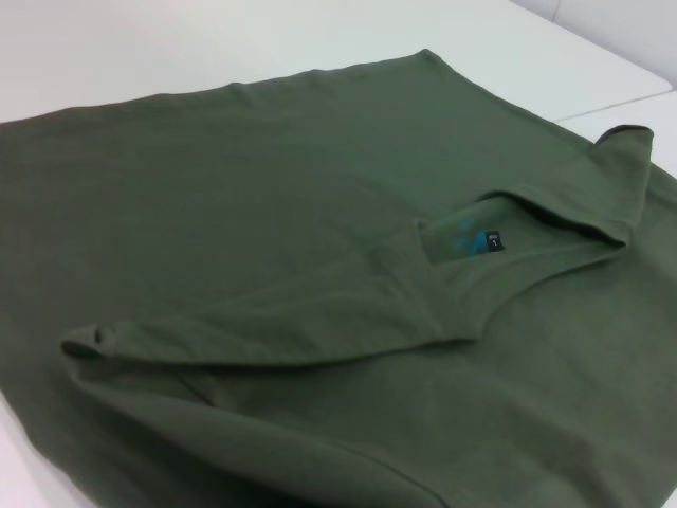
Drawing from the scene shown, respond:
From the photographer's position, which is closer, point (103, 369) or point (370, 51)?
point (103, 369)

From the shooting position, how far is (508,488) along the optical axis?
279 mm

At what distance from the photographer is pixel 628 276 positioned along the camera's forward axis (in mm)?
429

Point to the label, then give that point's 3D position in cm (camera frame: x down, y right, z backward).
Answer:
(494, 240), at (-1.2, 10.8, -42.6)

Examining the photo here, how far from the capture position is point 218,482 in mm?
255

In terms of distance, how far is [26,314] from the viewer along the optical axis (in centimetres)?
30.1

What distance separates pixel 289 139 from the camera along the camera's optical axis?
483 millimetres

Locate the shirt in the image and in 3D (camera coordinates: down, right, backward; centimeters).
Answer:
[264, 191], at (-4.4, -4.3, -42.2)

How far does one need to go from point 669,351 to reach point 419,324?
5.94 inches

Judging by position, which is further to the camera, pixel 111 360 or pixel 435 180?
pixel 435 180

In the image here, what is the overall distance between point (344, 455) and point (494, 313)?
0.144 meters

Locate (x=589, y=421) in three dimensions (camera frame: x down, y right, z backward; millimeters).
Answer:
(81, 127, -320)

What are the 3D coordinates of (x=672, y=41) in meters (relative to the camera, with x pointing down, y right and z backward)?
(-0.263, 0.415, -0.790)

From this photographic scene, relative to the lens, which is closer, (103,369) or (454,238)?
(103,369)

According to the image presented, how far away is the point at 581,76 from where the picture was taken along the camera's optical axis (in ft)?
2.419

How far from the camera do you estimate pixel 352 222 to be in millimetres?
414

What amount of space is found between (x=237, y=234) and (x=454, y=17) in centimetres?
56.1

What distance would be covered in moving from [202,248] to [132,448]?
13.4 cm

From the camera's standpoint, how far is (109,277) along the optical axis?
0.331 meters
